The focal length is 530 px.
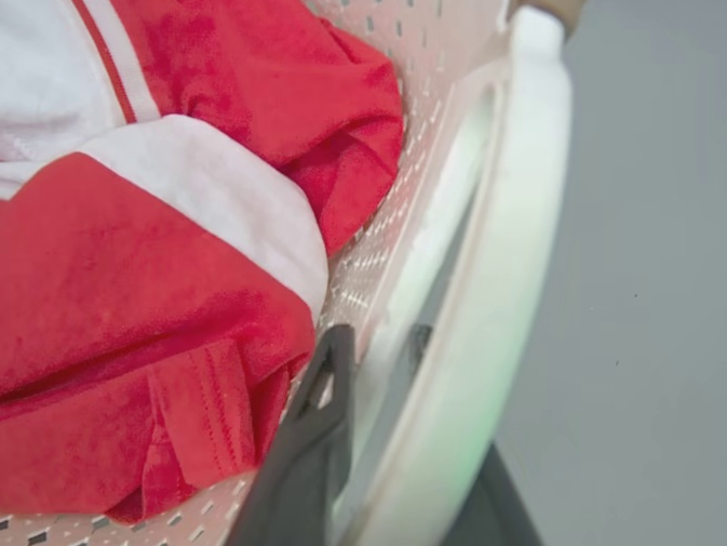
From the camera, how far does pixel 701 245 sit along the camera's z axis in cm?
40.5

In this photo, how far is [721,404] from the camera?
1.254 feet

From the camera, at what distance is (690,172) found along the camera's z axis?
41.6cm

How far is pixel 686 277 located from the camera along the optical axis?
1.311 feet

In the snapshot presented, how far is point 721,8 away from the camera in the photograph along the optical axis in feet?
1.449

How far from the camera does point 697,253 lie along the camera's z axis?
1.324 feet

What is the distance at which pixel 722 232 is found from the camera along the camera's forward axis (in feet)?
1.342

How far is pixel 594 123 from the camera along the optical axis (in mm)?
410

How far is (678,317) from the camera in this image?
1.290ft
